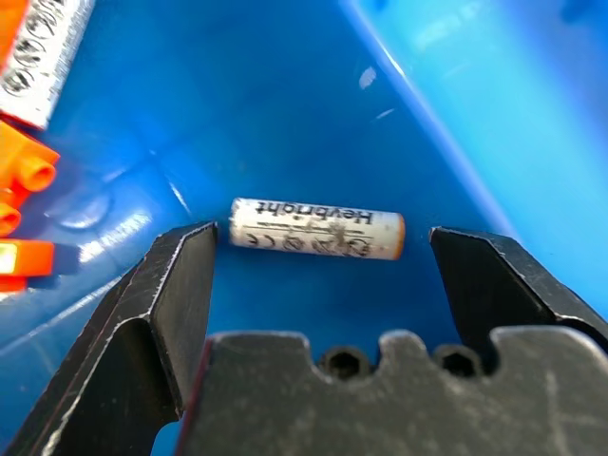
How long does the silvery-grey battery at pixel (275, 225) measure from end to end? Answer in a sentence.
It's about 4.7 cm long.

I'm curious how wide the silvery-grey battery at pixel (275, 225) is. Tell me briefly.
Around 1.3 cm, I'd say.

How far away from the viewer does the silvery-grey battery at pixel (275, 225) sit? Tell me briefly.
Close to 10.1 cm.

